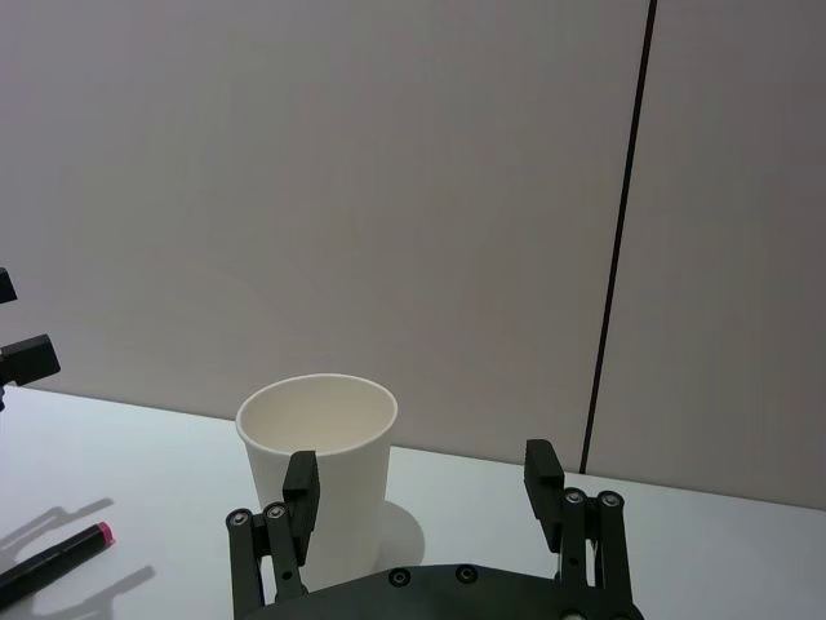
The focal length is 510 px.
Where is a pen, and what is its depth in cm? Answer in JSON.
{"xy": [56, 559], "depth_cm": 30.8}
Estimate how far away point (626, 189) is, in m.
0.324
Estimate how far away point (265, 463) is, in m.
0.246
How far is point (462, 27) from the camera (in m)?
0.315
